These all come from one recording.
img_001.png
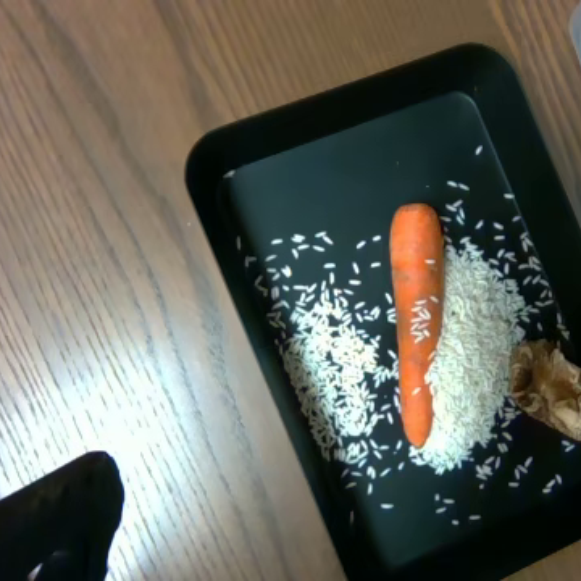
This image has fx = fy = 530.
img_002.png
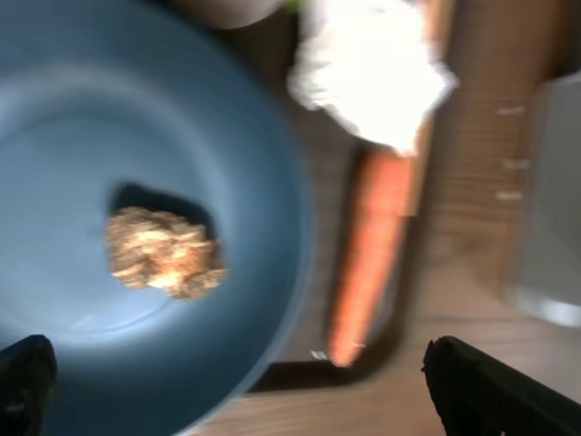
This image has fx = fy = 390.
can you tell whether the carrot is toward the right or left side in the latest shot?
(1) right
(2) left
(1) right
